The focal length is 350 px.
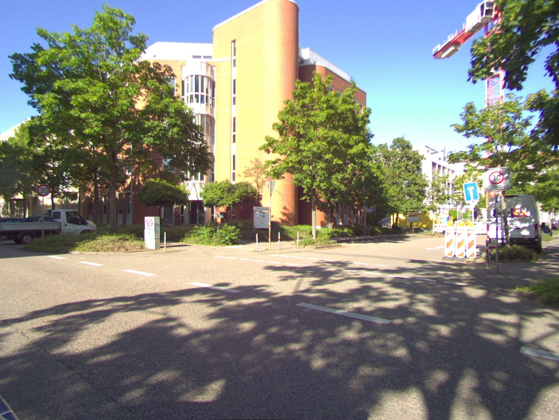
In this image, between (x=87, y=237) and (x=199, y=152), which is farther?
(x=199, y=152)

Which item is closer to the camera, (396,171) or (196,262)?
(196,262)

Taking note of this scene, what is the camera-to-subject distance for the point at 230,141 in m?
32.6

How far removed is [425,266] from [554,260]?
5.31 metres

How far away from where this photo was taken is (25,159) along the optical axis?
31.0 metres

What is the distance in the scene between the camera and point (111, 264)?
10.4 metres

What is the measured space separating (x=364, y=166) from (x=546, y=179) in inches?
574

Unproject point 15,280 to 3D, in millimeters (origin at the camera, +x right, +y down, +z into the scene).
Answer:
(-5972, 1552, 7483)

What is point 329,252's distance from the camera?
54.2 ft

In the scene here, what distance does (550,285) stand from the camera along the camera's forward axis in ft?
23.2

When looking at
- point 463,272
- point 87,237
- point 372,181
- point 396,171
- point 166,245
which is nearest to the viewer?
point 463,272

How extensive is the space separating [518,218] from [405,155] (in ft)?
84.3

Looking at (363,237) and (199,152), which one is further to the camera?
(363,237)

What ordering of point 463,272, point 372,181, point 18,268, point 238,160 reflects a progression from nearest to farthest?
point 18,268 < point 463,272 < point 372,181 < point 238,160

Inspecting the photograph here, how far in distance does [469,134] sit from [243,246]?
1157 cm

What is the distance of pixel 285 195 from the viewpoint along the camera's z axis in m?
29.7

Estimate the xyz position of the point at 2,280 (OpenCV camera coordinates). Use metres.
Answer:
(-6.23, 1.54, 7.40)

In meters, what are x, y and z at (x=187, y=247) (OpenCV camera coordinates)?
(-4.35, 1.74, 16.17)

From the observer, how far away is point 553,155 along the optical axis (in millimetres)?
14421

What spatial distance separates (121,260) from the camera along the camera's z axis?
11417 mm

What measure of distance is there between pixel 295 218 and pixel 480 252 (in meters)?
17.1

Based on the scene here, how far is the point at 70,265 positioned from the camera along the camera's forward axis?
9.97 metres

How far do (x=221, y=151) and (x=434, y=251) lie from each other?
2115 cm
